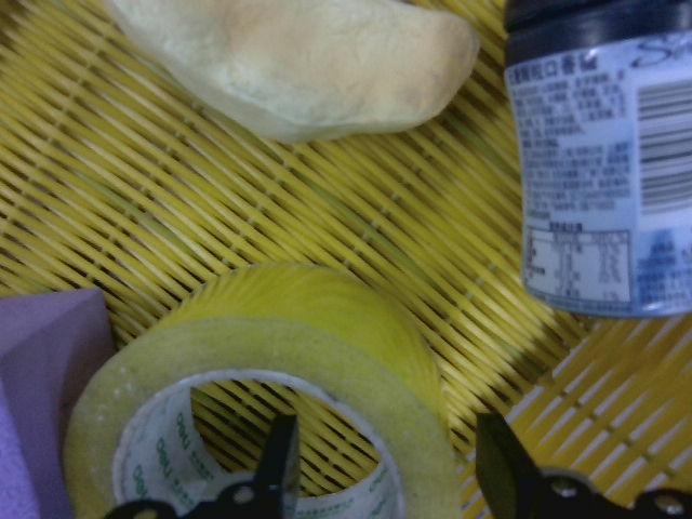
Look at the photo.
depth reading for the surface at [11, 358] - 133 mm.
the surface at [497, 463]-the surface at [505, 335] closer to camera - The surface at [497, 463].
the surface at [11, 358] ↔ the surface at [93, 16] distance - 107 mm.
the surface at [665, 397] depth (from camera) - 173 mm.
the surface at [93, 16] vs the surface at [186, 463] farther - The surface at [186, 463].
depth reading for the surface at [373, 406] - 130 mm.
